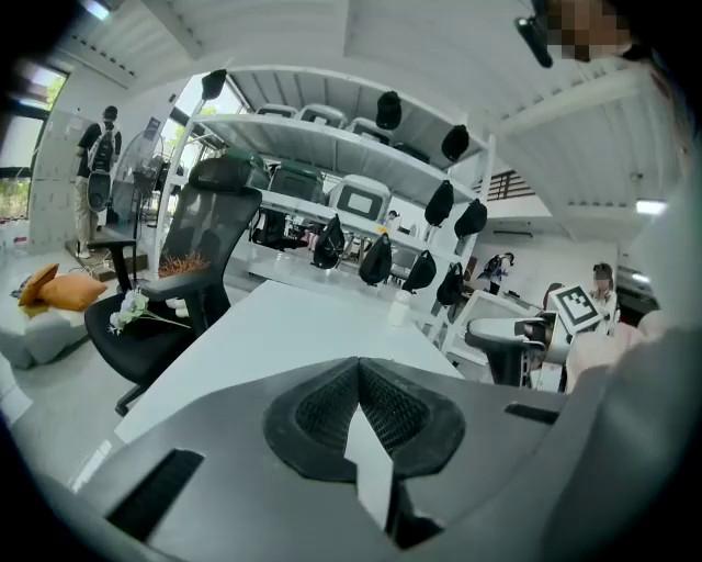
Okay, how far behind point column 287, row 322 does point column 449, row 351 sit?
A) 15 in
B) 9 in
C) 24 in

C)

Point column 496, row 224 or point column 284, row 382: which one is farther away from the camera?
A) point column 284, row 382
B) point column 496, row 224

B)

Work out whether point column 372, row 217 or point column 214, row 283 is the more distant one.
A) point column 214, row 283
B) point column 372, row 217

B)

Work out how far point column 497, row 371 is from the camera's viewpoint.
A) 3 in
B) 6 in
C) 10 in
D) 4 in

B)

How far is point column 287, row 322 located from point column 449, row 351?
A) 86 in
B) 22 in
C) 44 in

C)

